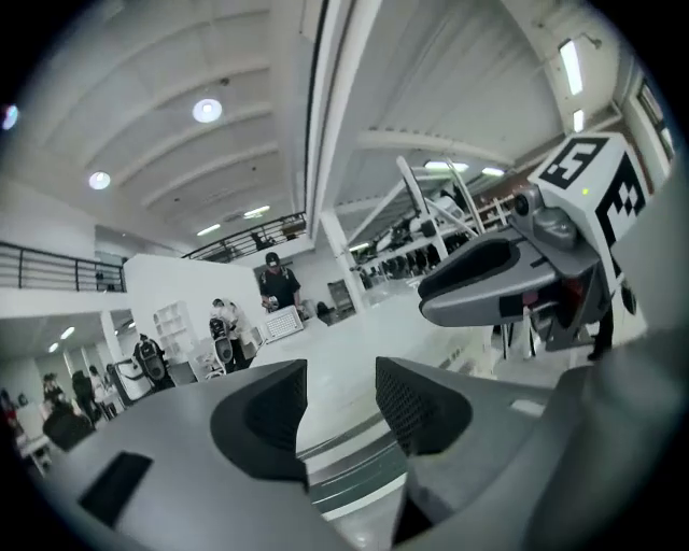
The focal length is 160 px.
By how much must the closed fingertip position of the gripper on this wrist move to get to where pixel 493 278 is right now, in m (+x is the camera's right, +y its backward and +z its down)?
(0.095, 0.021, -0.052)

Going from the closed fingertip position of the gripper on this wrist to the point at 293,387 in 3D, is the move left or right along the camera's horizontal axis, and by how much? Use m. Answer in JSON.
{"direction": "left", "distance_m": 0.033}

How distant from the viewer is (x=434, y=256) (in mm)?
1777

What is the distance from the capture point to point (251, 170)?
4175 millimetres

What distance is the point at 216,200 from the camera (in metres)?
4.50

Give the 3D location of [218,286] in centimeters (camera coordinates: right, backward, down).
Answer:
(-268.9, -300.1, 21.5)

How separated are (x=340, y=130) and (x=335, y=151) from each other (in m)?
0.27

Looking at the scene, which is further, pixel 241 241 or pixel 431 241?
pixel 241 241

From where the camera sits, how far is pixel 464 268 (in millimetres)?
130

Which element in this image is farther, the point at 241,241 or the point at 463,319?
the point at 241,241

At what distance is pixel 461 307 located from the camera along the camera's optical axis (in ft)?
0.31

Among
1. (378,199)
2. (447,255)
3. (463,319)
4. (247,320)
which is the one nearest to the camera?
(463,319)

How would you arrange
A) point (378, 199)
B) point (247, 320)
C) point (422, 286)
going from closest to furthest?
point (422, 286), point (247, 320), point (378, 199)

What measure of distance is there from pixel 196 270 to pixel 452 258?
432.7 centimetres

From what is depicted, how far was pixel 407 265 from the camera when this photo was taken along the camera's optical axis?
2.38m

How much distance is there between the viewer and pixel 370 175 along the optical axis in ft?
8.81

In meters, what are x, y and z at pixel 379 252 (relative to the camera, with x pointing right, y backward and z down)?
(0.397, -1.754, -0.269)

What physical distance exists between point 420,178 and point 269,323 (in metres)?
1.82

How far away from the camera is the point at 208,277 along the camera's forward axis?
2.96 m

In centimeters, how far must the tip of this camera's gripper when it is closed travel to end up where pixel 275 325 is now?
162.8

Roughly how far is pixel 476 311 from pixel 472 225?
1492 millimetres

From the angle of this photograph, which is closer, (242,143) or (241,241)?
(242,143)

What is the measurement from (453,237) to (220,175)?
5968 mm

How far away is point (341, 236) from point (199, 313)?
334.9 centimetres

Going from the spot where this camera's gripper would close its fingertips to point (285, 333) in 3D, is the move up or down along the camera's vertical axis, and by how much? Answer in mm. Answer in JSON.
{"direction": "down", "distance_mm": 507}

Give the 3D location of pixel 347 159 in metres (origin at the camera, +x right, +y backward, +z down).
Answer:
(0.046, -1.686, -1.386)

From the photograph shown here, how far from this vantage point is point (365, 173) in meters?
2.56
